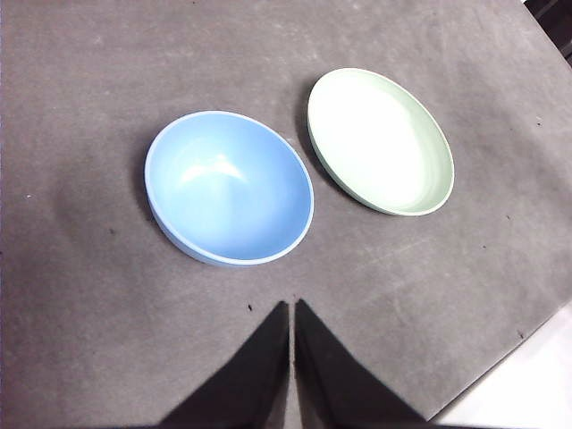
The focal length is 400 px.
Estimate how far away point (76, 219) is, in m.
0.309
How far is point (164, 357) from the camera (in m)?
0.293
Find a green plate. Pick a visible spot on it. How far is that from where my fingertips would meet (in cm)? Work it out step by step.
Where the fingertips would meet: pixel (295, 312), depth ≈ 12.3 cm
Green plate: pixel (381, 140), depth ≈ 50.1 cm
Forward = object depth - fingertip depth = 50.1 - 12.3 = 37.8 cm
Right of the fingertips ≈ 10.8 cm
Down from the fingertips ≈ -12.1 cm
Total distance = √(forward² + right² + down²) = √(37.8² + 10.8² + (-12.1)²) = 41.1 cm
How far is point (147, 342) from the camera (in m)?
0.293
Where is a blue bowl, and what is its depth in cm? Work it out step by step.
Position in the image: (230, 188)
Opposite edges: (145, 188), (312, 188)
Apparent span = 312 - 145 = 167 px
True span ≈ 13.9 cm
Distance from the camera = focal length × true span / apparent span = 400 × 13.9 / 167 = 33.3 cm
